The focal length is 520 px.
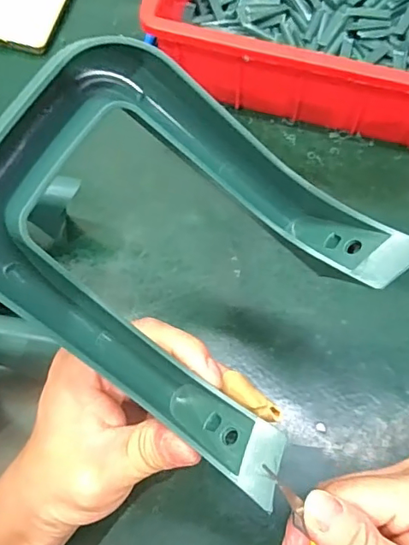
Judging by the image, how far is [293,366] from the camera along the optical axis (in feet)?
1.142

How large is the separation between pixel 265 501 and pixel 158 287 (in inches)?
7.98

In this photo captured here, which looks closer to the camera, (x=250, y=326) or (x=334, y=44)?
(x=250, y=326)

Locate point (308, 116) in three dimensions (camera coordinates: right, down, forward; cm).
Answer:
(8.2, -12.1, 41.4)

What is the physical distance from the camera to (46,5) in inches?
18.44

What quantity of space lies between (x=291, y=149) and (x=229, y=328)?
0.504 feet

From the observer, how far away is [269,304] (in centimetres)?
36.6

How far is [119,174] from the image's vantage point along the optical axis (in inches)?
16.29

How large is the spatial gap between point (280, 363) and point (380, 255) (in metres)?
0.146

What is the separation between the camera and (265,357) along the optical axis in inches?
13.80

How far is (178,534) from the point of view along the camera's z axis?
30.7 cm

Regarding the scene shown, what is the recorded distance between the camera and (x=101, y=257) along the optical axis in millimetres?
382

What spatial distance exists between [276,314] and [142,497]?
0.491 feet

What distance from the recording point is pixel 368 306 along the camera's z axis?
0.362 metres

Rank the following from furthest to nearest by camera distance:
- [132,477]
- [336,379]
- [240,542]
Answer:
[336,379], [240,542], [132,477]

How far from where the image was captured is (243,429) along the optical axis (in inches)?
8.27

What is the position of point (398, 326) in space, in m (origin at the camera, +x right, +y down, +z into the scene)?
(0.135, 0.038, 0.356)

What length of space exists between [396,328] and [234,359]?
0.376 ft

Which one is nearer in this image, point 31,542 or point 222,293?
point 31,542

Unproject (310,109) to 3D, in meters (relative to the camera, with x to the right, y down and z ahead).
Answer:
(0.082, -0.124, 0.406)

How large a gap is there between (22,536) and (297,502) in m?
0.132

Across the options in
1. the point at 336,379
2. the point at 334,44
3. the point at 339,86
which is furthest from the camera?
the point at 334,44

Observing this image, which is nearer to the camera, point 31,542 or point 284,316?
point 31,542
